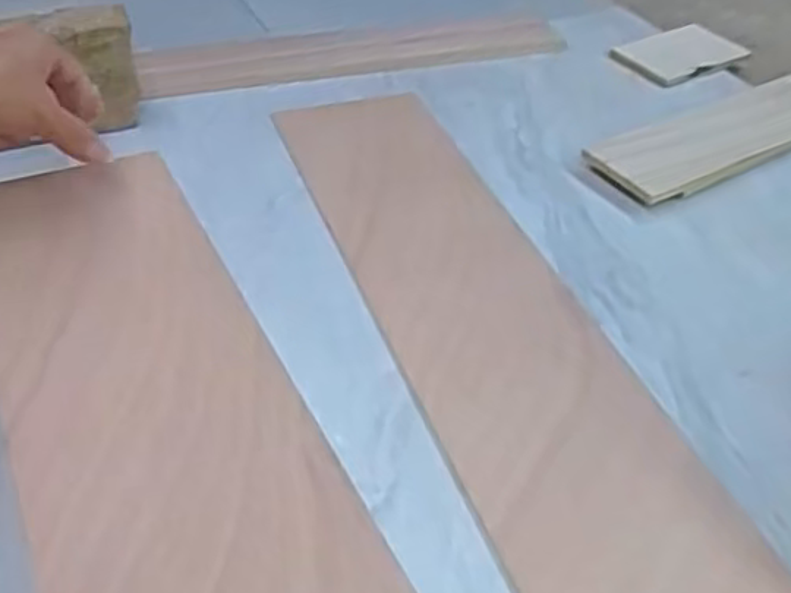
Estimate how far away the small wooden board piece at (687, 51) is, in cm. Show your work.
Opposite edges: (608, 53), (750, 52)
Actual size ≈ 14.4 cm
Apparent size = sqrt((750 - 608)^2 + (53 - 52)^2) = 142 px
Focal length ≈ 880 px
Depth = focal length * actual size / apparent size = 880 * 14.4 / 142 = 89.2 cm
